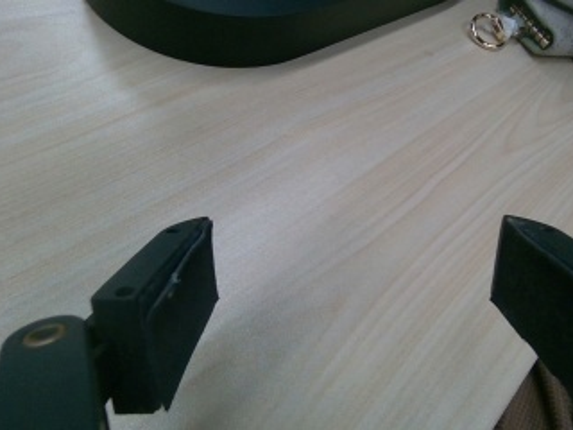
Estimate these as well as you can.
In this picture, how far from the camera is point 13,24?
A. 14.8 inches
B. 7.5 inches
B
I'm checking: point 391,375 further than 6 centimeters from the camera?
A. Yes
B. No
A
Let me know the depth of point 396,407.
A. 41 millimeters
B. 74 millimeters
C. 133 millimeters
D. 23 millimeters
C
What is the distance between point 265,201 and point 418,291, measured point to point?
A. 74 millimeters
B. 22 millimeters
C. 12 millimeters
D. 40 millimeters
A
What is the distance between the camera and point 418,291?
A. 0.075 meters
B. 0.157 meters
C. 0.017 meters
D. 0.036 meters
B
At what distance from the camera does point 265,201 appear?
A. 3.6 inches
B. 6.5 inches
B
